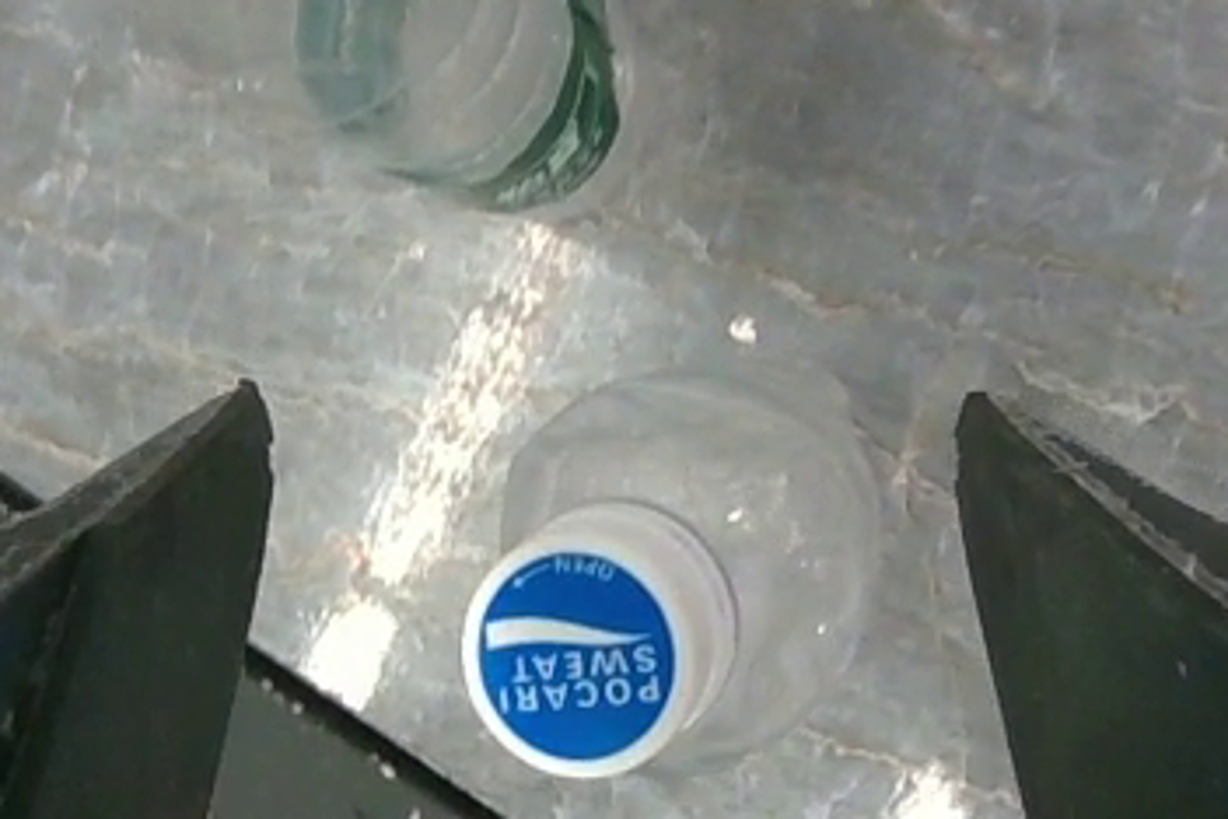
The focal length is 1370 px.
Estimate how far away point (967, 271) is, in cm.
36.1
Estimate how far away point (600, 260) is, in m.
0.385
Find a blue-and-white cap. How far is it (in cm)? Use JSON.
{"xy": [603, 624], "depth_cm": 16.1}
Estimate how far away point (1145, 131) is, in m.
0.354
